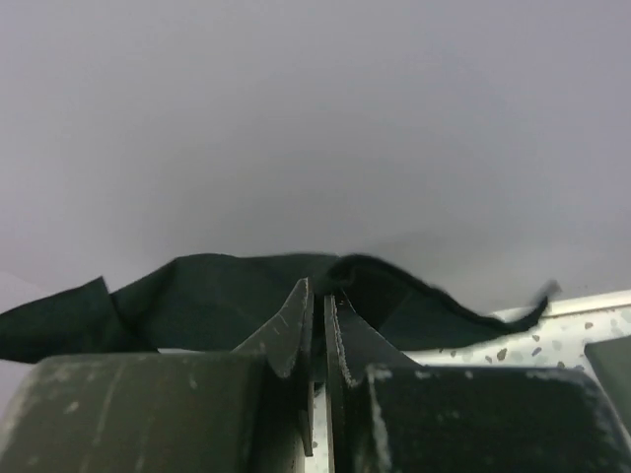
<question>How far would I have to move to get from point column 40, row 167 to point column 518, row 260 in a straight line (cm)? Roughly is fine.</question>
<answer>61 cm</answer>
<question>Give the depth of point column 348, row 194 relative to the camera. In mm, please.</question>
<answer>435 mm</answer>
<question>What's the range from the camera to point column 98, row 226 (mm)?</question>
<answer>545 mm</answer>
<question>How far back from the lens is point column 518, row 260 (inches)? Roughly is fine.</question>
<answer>20 in</answer>
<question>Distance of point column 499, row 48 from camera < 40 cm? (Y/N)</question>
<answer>Y</answer>
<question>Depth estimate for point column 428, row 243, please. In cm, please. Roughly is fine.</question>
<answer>49 cm</answer>
